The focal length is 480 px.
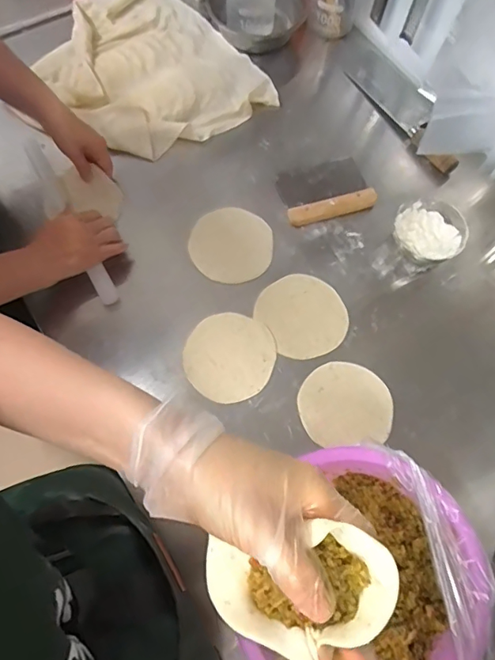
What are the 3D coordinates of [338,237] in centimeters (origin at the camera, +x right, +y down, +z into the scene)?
(14.6, -14.9, 77.4)

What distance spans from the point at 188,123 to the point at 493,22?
471 millimetres

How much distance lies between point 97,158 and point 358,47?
584mm

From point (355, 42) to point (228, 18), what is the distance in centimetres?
25.6

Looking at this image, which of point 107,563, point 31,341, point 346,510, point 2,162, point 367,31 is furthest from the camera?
point 367,31

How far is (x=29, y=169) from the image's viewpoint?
0.86 meters

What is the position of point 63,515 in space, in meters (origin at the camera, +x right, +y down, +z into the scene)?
(-0.163, 0.164, 0.429)

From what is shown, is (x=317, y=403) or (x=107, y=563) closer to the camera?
(x=107, y=563)

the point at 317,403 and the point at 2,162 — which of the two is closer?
the point at 317,403

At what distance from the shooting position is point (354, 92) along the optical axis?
1.04 metres

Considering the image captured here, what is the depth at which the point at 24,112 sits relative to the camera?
2.580ft

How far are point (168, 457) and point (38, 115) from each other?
0.73 m

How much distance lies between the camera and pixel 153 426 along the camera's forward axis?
0.25m

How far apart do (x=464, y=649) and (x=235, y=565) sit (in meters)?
0.35

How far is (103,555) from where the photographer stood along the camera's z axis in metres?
0.43

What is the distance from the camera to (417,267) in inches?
30.43

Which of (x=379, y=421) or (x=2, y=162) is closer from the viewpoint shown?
(x=379, y=421)

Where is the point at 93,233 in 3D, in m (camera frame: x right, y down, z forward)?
(-0.224, -0.141, 0.704)

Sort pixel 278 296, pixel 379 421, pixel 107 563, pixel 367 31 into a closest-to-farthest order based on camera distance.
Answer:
pixel 107 563
pixel 379 421
pixel 278 296
pixel 367 31

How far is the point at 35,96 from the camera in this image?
0.74 meters

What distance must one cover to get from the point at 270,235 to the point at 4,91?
0.46 meters

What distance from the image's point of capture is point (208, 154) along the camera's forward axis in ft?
2.80

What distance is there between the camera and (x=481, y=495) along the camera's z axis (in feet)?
3.16
